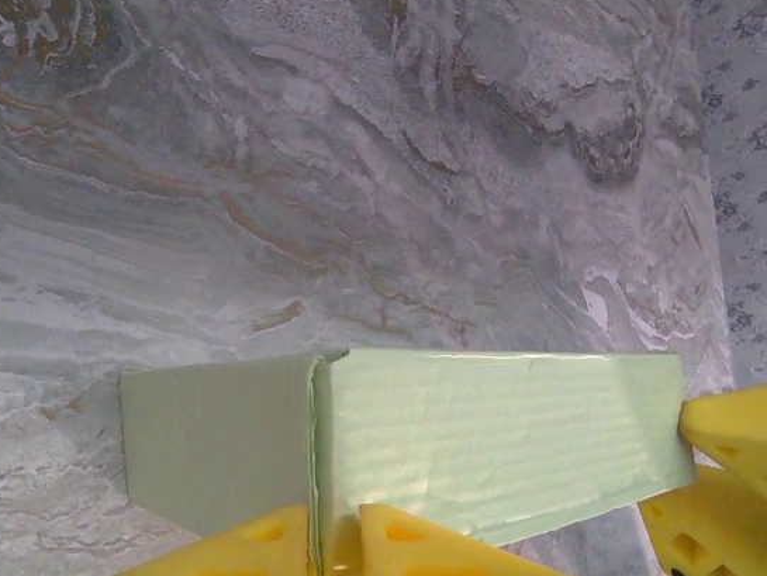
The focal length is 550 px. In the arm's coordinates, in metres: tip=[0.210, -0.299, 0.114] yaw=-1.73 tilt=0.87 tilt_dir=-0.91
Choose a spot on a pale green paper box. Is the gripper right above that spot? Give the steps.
Pale green paper box: at (505, 448)
Where the gripper would land: (210, 502)
Offset right in the picture ≈ 0.046 m
Offset up in the picture ≈ 0.012 m
Picture right, in the arm's axes = (cos(yaw), sin(yaw)) = (cos(-1.73), sin(-1.73)) = (-0.159, -0.987)
Picture up, in the arm's axes = (-sin(yaw), cos(yaw)) = (0.987, -0.159)
Move = offset right * picture right + offset up * picture up = 0.046 * (-0.159, -0.987) + 0.012 * (0.987, -0.159) = (0.005, -0.047) m
Target = tip + move = (0.210, -0.299) + (0.005, -0.047) = (0.215, -0.346) m
Distance to move = sqrt(0.005^2 + (-0.047)^2) = 0.047 m
Lined up (within 0.02 m)? 0.047 >= 0.02, so no
